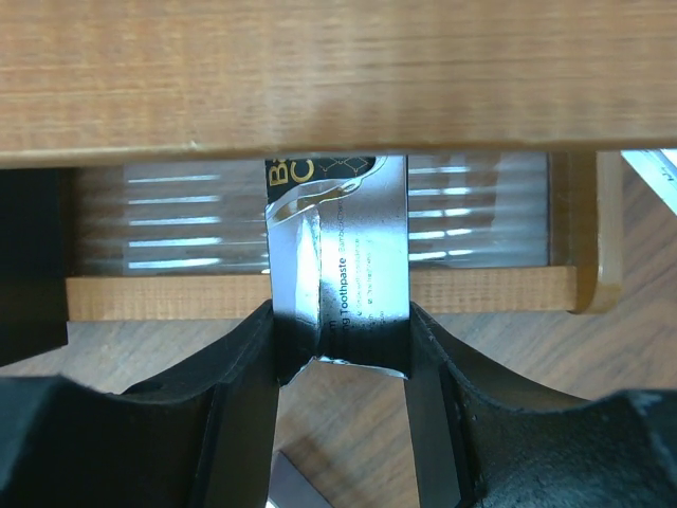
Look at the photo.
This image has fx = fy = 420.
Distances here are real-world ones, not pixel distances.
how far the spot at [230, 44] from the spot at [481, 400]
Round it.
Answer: About 0.06 m.
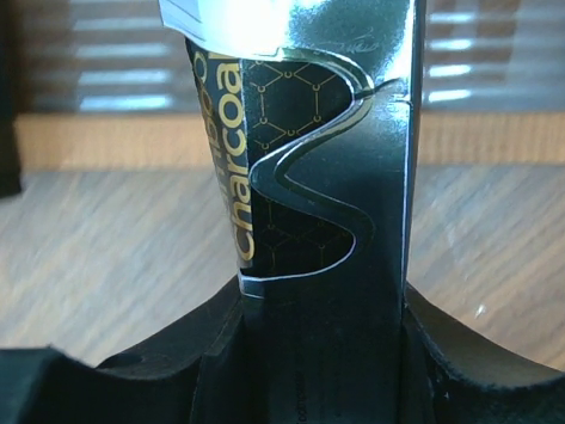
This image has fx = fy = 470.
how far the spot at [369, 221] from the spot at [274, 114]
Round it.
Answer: About 0.03 m.
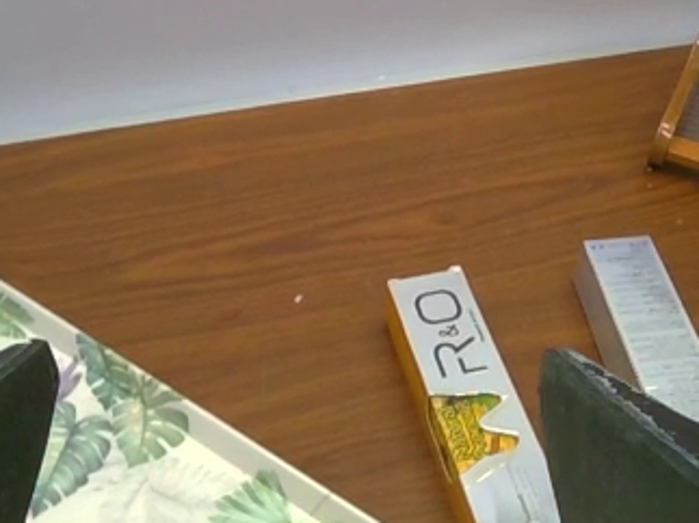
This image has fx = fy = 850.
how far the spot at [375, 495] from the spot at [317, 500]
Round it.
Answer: About 0.04 m.
